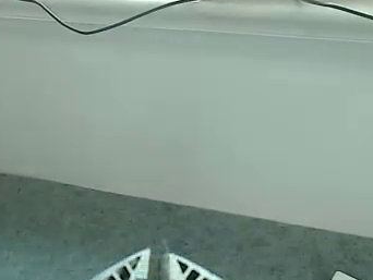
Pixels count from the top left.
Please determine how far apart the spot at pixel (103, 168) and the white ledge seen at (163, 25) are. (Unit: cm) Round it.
Approximately 24 centimeters.
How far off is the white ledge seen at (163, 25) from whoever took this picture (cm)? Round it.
Approximately 43 centimeters.
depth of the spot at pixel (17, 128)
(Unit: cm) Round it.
Approximately 62 centimeters.
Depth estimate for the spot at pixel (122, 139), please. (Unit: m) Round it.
Approximately 0.57 meters.
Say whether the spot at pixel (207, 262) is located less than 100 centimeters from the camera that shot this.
Yes.
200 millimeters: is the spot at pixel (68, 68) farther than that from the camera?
Yes.
